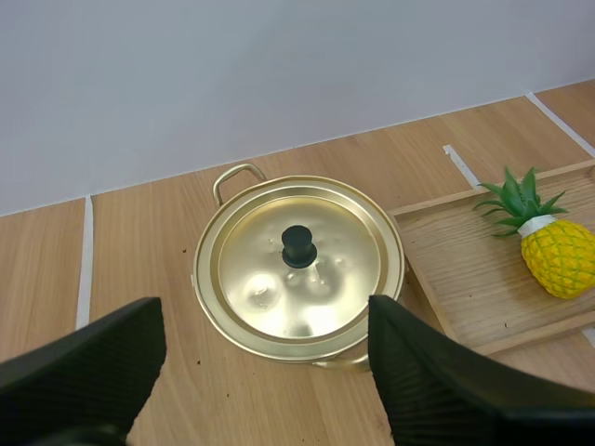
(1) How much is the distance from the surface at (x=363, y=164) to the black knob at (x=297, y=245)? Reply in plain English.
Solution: Roughly 8.6 in.
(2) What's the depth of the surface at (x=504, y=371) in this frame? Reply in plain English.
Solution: The surface at (x=504, y=371) sits about 2.6 in away.
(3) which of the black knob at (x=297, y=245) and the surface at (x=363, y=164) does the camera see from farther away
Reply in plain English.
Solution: I'd go with the surface at (x=363, y=164).
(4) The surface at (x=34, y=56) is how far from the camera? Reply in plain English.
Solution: Estimated at 12.2 in.
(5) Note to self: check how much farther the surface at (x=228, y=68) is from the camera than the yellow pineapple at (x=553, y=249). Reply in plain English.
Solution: The surface at (x=228, y=68) is farther by 2.4 in.
